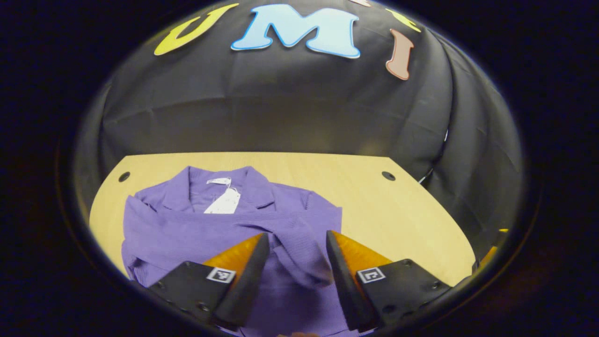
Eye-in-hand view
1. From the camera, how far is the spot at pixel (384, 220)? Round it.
0.27 m or so.
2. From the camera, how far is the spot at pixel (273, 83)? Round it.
Looks like 0.32 m.
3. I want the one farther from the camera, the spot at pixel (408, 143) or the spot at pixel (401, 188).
The spot at pixel (408, 143) sits farther back.
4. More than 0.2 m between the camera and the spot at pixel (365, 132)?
Yes
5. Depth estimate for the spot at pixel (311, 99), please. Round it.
The spot at pixel (311, 99) sits about 0.38 m away.
